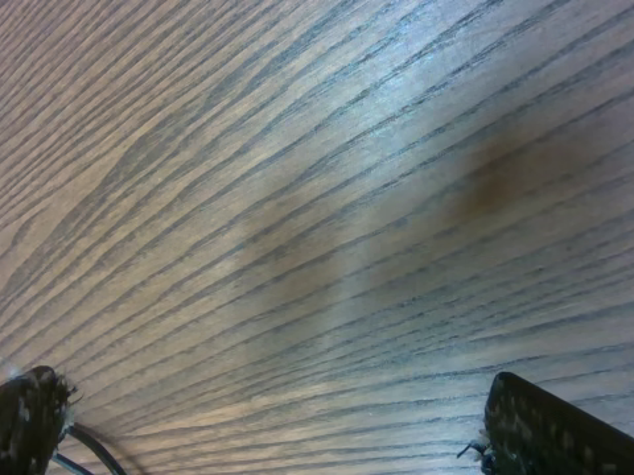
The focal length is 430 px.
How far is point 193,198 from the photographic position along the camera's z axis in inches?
6.58

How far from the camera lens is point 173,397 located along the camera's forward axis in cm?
19.8

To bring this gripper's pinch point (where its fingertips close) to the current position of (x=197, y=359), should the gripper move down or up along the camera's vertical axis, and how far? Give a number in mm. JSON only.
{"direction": "down", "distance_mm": 20}

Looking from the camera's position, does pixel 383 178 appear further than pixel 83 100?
No

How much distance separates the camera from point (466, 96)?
131 millimetres

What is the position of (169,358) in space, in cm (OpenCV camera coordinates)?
(-6.8, 5.6, 19.2)

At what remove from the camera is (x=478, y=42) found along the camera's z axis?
0.127m

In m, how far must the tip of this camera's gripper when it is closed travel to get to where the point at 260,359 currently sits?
0.086

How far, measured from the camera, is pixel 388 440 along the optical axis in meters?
0.170

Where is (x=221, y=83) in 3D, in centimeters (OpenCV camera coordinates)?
(-3.5, -5.6, 15.2)

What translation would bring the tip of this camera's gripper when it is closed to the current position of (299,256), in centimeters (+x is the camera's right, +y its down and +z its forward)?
(0.1, -2.7, 6.6)

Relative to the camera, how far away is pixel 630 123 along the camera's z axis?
12.2 cm

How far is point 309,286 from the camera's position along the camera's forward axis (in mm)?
162

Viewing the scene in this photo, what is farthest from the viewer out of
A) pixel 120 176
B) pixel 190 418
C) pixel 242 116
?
pixel 190 418

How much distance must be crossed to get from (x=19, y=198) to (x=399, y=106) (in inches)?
7.13

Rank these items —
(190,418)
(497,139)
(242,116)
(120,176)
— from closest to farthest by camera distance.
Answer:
1. (497,139)
2. (242,116)
3. (120,176)
4. (190,418)

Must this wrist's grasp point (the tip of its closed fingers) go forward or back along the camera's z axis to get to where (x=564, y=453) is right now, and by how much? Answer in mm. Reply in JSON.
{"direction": "back", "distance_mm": 19}

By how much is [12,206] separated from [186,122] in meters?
0.111

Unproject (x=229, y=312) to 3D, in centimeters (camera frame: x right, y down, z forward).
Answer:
(-3.7, 3.1, 17.6)

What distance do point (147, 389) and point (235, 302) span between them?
0.074 metres

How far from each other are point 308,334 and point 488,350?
64 mm

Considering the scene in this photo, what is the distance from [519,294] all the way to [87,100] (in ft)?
0.586

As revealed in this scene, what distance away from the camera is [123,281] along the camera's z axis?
7.43 inches

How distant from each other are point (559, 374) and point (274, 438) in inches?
4.49

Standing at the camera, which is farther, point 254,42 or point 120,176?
point 120,176

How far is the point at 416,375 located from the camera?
6.27 inches

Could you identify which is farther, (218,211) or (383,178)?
(218,211)
